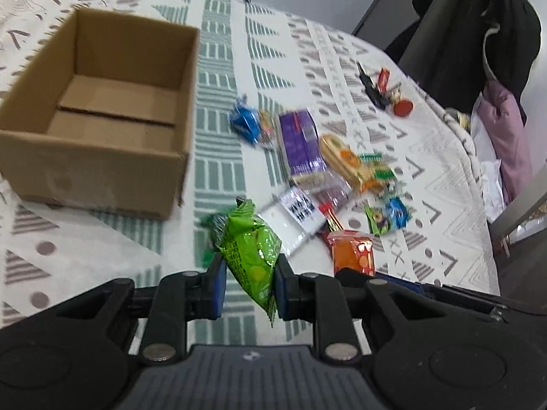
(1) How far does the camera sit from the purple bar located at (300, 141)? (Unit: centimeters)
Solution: 37.7
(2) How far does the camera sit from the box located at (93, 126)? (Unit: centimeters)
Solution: 31.3
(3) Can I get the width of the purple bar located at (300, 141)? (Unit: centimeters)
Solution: 4.6
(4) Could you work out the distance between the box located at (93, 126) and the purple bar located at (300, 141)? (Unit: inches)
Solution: 9.7
